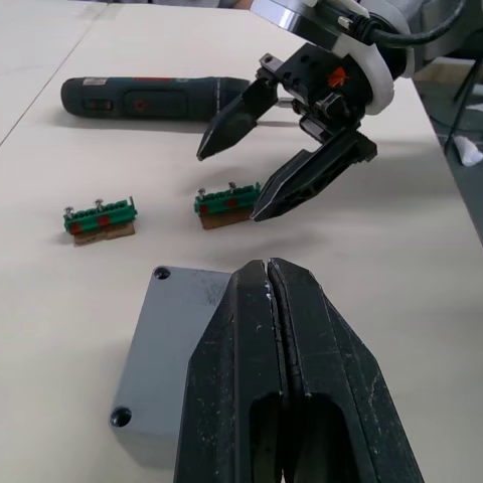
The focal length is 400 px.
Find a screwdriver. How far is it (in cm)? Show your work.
Pixel: (106, 98)
Opposite edges: (155, 77), (155, 118)
Size in the image = 118 - 77 = 41 px
Actual size ≈ 3.3 cm
Distance from the camera = focal length × actual size / size in the image = 400 × 3.3 / 41 = 32.2 cm
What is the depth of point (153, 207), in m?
0.285
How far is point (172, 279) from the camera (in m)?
0.179
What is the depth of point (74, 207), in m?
0.285
